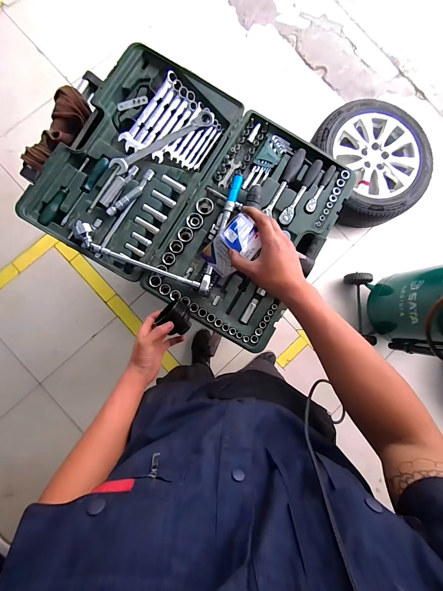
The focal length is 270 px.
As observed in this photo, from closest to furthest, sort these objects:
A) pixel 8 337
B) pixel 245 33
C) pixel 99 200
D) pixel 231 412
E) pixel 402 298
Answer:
1. pixel 231 412
2. pixel 99 200
3. pixel 402 298
4. pixel 8 337
5. pixel 245 33

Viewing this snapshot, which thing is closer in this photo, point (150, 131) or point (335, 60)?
point (150, 131)

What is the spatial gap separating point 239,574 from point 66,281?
1.589 m

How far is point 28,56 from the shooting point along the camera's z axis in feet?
4.886

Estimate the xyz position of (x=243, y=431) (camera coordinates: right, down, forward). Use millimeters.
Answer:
(27, 166, 325)

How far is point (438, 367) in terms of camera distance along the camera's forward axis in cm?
155.8

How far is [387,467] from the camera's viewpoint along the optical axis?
0.326 metres

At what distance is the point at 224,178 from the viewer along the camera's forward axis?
688 millimetres

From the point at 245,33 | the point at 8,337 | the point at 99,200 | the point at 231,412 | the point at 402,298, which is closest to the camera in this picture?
the point at 231,412

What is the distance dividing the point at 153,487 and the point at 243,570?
101 mm

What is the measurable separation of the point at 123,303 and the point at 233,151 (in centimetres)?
106.4

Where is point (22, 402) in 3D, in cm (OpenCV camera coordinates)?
(-105.4, 56.5, 141.4)

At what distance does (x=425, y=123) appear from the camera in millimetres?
1700

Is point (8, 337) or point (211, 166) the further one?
point (8, 337)

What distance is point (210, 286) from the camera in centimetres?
65.1

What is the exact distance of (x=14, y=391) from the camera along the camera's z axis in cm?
140.7

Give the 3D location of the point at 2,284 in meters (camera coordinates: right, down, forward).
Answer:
(-1.172, -0.061, 1.430)

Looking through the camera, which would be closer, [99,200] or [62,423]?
[99,200]

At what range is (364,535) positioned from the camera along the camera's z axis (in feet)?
0.695

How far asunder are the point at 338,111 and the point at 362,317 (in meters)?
1.117

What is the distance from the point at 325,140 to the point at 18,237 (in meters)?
1.787

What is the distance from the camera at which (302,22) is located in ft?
5.358

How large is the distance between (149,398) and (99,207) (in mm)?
466
